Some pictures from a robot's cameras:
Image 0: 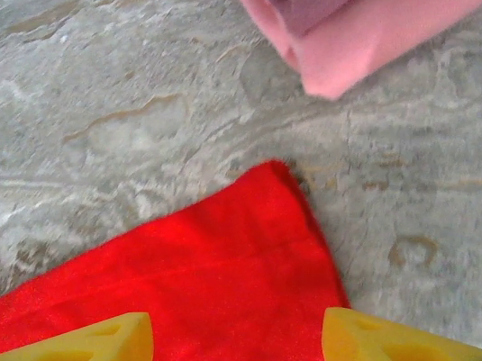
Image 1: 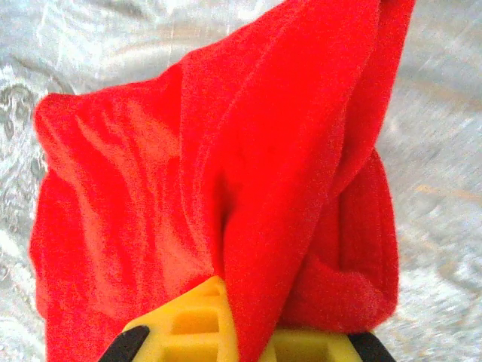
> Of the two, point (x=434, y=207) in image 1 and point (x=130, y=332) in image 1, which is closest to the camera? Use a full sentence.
From the camera's viewpoint, the closer of point (x=434, y=207) in image 1 and point (x=130, y=332) in image 1 is point (x=130, y=332) in image 1.
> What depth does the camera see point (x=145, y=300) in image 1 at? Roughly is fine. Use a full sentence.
The z-distance from the camera to point (x=145, y=300) in image 1 is 192 mm.
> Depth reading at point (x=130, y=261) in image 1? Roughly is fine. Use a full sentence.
From where the picture was taken, point (x=130, y=261) in image 1 is about 201 mm away.
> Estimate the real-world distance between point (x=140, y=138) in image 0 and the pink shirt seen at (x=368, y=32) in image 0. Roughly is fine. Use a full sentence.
A string stretched from point (x=140, y=138) in image 0 to the pink shirt seen at (x=368, y=32) in image 0 would measure 95 mm.
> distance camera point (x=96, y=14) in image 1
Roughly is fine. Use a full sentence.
The image puts point (x=96, y=14) in image 1 at a depth of 242 mm.
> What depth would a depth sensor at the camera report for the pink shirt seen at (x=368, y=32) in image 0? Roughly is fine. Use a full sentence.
The depth of the pink shirt seen at (x=368, y=32) in image 0 is 98 mm.
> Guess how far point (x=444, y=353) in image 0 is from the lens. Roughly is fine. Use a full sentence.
Point (x=444, y=353) in image 0 is at a depth of 66 mm.
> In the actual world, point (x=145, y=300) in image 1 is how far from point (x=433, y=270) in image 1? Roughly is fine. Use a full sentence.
The real-world distance between point (x=145, y=300) in image 1 and point (x=433, y=270) in image 1 is approximately 180 mm.
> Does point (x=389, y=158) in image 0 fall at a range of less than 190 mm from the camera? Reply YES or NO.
YES
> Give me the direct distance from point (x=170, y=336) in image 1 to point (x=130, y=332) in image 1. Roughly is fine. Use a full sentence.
Point (x=130, y=332) in image 1 lies at a distance from point (x=170, y=336) in image 1 of about 9 mm.
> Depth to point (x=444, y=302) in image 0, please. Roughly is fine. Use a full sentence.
By my estimate, point (x=444, y=302) in image 0 is 111 mm from the camera.
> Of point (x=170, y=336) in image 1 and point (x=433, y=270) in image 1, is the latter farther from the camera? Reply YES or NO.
YES
